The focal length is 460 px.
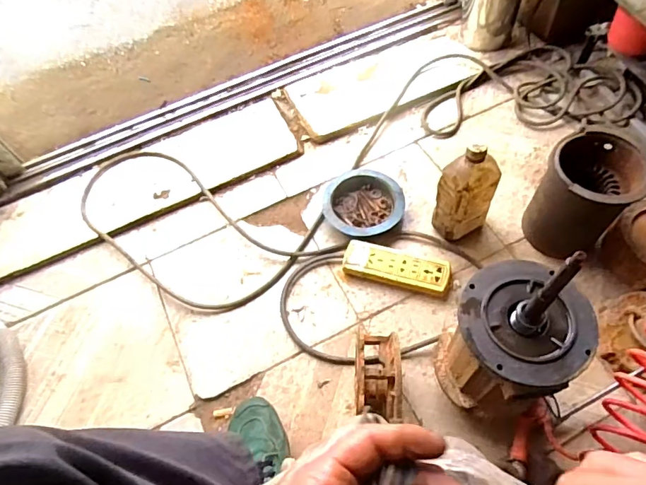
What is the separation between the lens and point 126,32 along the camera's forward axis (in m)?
1.148

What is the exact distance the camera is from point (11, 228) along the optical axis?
93.9cm

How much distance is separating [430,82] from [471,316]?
2.299 ft

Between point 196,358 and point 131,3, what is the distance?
0.972 m

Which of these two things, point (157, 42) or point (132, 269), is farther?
point (157, 42)

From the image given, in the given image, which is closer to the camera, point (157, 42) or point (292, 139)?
point (292, 139)

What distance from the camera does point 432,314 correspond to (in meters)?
0.783

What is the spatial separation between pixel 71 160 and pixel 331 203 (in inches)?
23.28

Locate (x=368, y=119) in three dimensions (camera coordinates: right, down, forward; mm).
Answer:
(103, -277, 1028)

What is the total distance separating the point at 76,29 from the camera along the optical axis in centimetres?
116.3

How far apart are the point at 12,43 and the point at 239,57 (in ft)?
1.888

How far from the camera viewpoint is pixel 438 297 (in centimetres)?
79.0

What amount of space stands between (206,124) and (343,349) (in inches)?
24.40

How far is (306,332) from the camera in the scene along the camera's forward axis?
2.580ft

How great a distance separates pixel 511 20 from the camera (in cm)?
108.4

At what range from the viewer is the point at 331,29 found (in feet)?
3.903

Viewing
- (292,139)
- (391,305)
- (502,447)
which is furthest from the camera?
(292,139)

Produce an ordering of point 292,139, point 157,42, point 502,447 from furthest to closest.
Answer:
point 157,42 > point 292,139 > point 502,447

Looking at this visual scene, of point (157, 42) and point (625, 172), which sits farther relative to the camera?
point (157, 42)

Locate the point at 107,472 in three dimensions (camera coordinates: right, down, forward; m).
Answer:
(-0.142, 0.151, 0.299)

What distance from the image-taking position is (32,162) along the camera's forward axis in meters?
1.005

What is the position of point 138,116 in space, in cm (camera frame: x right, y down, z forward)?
(-43.0, -29.4, 106.1)

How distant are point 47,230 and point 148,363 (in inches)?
14.77
